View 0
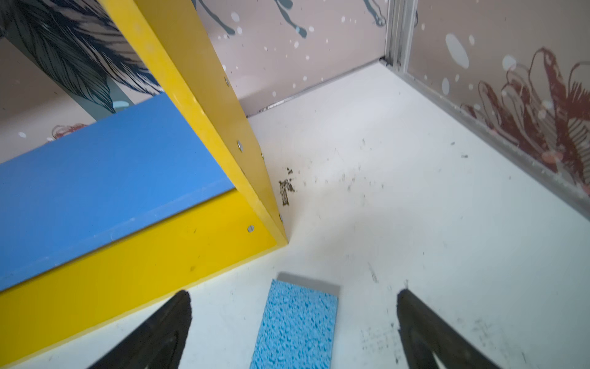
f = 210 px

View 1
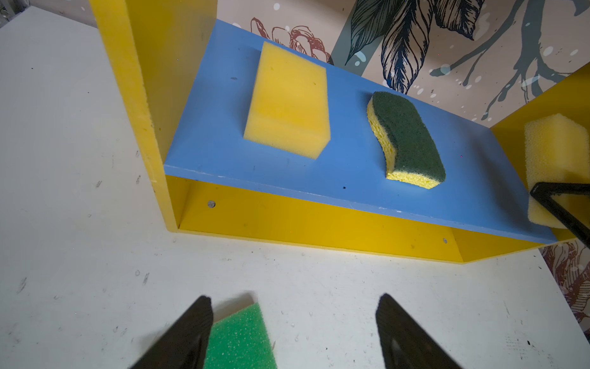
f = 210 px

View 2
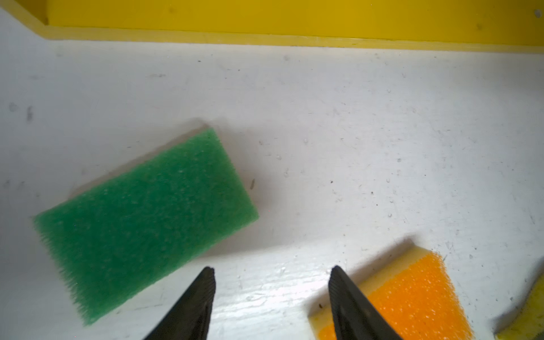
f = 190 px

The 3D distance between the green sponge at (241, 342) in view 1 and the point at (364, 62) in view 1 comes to 504 mm.
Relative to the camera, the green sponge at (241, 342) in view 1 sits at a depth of 225 mm.
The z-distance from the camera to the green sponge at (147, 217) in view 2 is 119 mm.
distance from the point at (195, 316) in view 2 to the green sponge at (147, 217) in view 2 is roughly 71 mm
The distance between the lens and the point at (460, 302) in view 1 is 376 mm.
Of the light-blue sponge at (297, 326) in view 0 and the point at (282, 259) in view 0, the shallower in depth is the light-blue sponge at (297, 326) in view 0.
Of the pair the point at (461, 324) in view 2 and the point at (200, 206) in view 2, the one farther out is the point at (461, 324) in view 2.
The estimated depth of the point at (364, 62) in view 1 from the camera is 457 mm.
